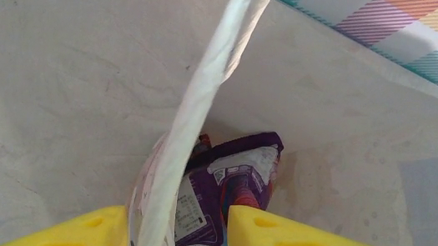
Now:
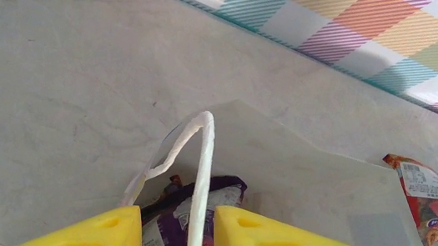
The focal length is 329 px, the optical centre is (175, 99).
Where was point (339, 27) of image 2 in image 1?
[384, 5]
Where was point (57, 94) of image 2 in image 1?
[92, 48]
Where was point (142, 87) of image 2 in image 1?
[176, 49]
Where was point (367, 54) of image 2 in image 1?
[411, 36]
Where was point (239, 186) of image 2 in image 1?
[275, 146]
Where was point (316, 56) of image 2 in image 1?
[354, 36]
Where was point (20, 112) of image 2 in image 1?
[54, 63]
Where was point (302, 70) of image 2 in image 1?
[339, 48]
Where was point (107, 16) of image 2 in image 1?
out of view
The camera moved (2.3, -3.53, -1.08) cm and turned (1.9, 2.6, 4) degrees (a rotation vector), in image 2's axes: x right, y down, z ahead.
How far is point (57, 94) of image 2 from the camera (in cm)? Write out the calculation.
In image 1: (92, 48)
Lens distortion: small
With the camera's turn undone = (92, 48) rotated by (-1.9, -2.6, -4) degrees = (73, 65)
Disparity in y = 65 − 94 = -29 px
Pixels from centre = 65 − 99 = -34 px
Depth = (focal length × move down − pixels from centre × move ahead) / disparity = (329 × (-3.53) − (-34) × (-1.08)) / (-29) = (-1161.37 − 36.72) / (-29) = -1198.09 / (-29) = 41.3 cm
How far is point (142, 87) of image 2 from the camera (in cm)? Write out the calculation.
In image 1: (176, 49)
Lens distortion: small
With the camera's turn undone = (176, 49) rotated by (-1.9, -2.6, -4) degrees = (158, 61)
Disparity in y = 61 − 87 = -26 px
Pixels from centre = 61 − 99 = -38 px
Depth = (focal length × move down − pixels from centre × move ahead) / disparity = (329 × (-3.53) − (-38) × (-1.08)) / (-26) = (-1161.37 − 41.04) / (-26) = -1202.41 / (-26) = 46.2 cm
